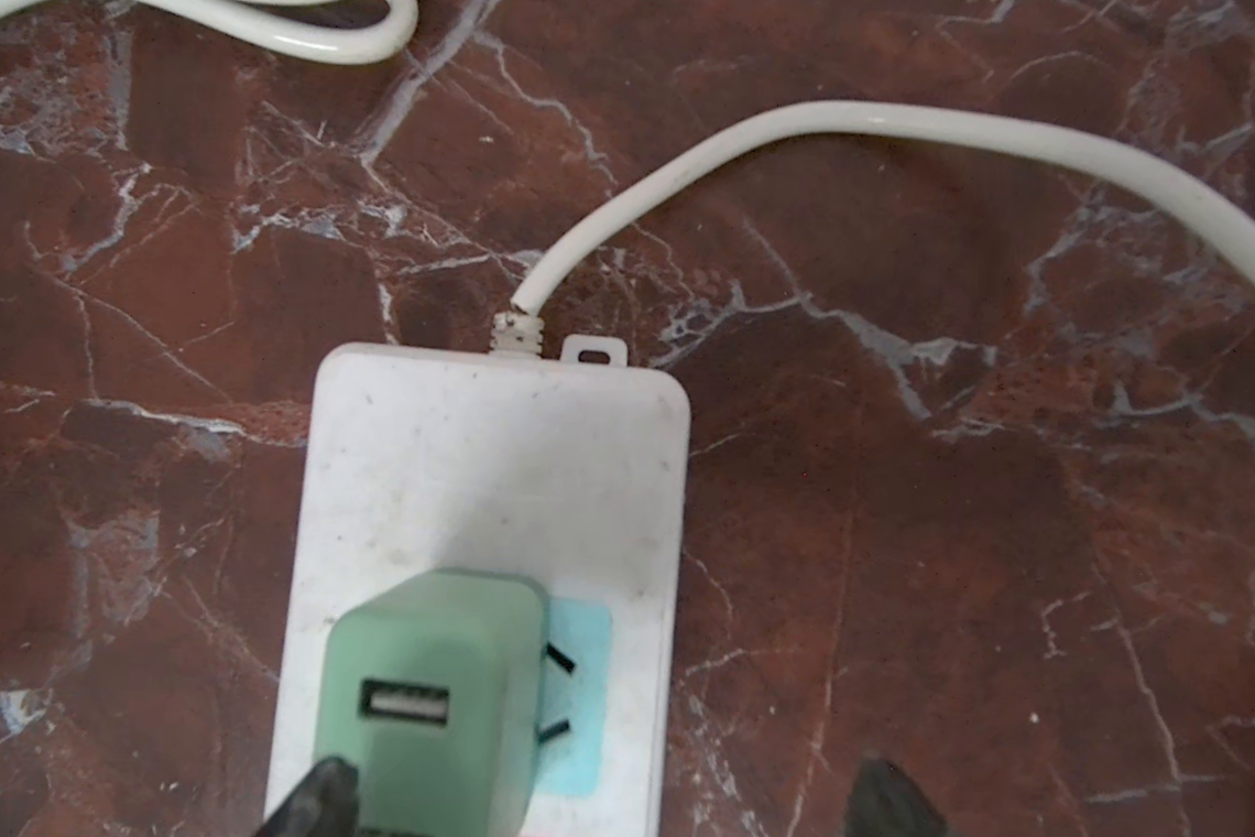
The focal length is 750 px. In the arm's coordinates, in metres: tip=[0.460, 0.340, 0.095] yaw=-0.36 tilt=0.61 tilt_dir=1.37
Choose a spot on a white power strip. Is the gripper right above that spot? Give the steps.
White power strip: pixel (481, 459)
Going straight down, the gripper lands at: (613, 685)
Offset right in the picture ≈ -0.027 m
Offset up in the picture ≈ 0.040 m
Picture right, in the arm's axes = (cos(yaw), sin(yaw)) = (cos(-0.36), sin(-0.36)) = (0.936, -0.352)
Picture up, in the arm's axes = (-sin(yaw), cos(yaw)) = (0.352, 0.936)
Move = offset right × picture right + offset up × picture up = -0.027 × (0.936, -0.352) + 0.040 × (0.352, 0.936) = (-0.011, 0.047) m
Target = tip + move = (0.460, 0.340) + (-0.011, 0.047) = (0.449, 0.387) m
Distance to move = √((-0.011)² + 0.047²) = 0.048 m
Lined up (within 0.02 m)? 0.048 ≥ 0.02, so no
